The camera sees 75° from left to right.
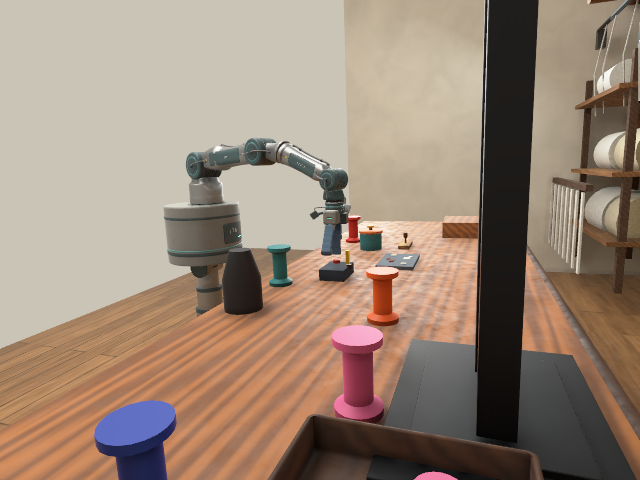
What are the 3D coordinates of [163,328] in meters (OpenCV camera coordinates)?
(-1.233, 0.697, 3.277)

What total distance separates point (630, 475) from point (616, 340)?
2792mm

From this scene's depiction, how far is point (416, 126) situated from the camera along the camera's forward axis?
15.198 feet

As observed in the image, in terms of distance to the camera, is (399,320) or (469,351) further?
(399,320)

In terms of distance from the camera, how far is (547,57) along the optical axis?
4.104 m

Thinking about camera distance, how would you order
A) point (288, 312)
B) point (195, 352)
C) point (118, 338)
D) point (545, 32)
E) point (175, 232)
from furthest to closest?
point (545, 32)
point (118, 338)
point (175, 232)
point (288, 312)
point (195, 352)

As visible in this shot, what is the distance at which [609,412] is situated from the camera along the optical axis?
0.640 meters

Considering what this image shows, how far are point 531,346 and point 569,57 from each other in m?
4.239

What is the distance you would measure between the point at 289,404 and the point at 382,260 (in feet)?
3.299

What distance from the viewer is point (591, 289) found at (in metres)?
3.808

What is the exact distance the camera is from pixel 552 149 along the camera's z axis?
13.879 ft

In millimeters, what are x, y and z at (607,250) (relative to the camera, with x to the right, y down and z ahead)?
(2921, 107, 4226)

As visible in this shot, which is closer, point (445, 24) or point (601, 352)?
point (601, 352)

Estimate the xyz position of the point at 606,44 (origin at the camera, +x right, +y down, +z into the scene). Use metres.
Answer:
(2.706, -1.847, 3.928)

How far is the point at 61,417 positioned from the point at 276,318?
52.2cm

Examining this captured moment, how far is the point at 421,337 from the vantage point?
37.03 inches

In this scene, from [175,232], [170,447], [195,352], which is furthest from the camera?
[175,232]

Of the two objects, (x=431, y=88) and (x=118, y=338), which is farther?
(x=431, y=88)

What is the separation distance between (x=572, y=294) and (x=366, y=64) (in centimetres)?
316.6

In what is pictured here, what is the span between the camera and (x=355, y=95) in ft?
15.736

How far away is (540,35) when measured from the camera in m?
4.091

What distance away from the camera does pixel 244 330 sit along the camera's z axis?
1023 mm

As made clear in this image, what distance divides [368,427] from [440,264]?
1145 millimetres
